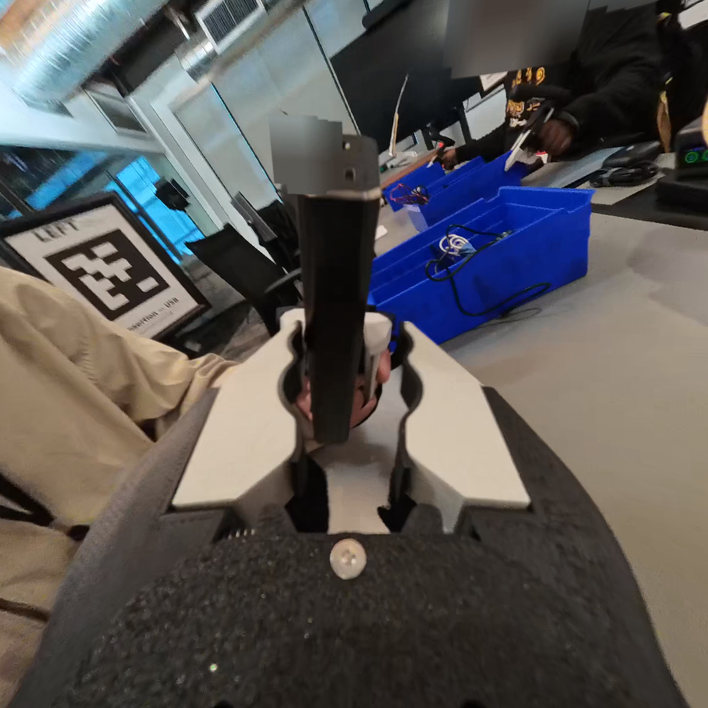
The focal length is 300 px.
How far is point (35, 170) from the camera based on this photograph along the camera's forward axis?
11.064 ft

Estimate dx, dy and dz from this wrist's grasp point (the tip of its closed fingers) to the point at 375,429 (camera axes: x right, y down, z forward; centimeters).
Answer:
(2.6, 10.5, 20.3)

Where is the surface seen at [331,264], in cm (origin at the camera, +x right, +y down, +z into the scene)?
(-0.7, -2.9, 9.4)

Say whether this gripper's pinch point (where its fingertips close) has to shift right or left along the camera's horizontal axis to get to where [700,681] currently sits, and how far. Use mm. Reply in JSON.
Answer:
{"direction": "right", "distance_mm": 156}

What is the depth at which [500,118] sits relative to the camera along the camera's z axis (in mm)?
3501

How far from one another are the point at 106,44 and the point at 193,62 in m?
1.225

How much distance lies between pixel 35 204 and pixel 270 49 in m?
3.515

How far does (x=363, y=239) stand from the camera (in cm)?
8.9

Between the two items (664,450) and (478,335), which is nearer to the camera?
(664,450)

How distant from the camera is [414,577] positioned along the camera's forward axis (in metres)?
0.047

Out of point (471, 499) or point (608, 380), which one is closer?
point (471, 499)

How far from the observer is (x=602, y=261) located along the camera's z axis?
0.388 metres

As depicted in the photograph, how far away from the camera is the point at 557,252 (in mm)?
361

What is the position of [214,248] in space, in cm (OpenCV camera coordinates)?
(-65.1, -49.3, 138.6)

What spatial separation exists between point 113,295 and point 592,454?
2.676 ft

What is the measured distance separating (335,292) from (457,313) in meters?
0.329

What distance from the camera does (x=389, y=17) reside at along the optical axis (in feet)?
9.206

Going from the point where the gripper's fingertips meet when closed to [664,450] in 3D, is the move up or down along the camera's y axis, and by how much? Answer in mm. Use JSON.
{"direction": "down", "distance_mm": 81}

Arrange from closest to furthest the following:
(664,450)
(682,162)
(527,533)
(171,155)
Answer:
(527,533) < (664,450) < (682,162) < (171,155)

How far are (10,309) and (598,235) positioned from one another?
72.9cm

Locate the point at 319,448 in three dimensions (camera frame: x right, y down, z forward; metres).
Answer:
(-0.044, 0.120, 0.377)

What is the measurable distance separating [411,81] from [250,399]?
4.096 metres

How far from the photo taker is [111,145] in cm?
330.5

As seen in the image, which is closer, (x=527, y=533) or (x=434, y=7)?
(x=527, y=533)

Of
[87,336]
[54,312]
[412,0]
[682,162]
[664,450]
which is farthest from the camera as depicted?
[412,0]

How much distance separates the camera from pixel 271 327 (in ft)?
4.520

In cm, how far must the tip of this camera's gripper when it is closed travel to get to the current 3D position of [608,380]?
25.2
